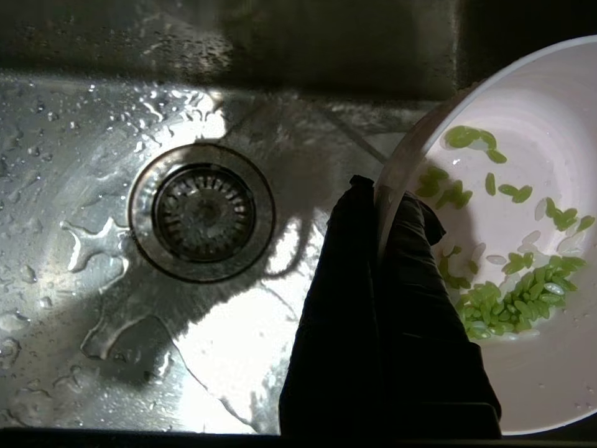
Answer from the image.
I'd like to know which is nearer the camera: pixel (567, 235) or pixel (41, 36).
Answer:
pixel (567, 235)
Compared to pixel (514, 37), how much farther from the lens is pixel (241, 123), in cm? Round it.
Answer:
11cm
Depth ordering question: pixel (139, 139) in front of pixel (509, 206) relative to the camera?
Answer:
nope
Guess how far pixel (16, 369) is from the lens. [cm] Round it.
Answer:
33cm
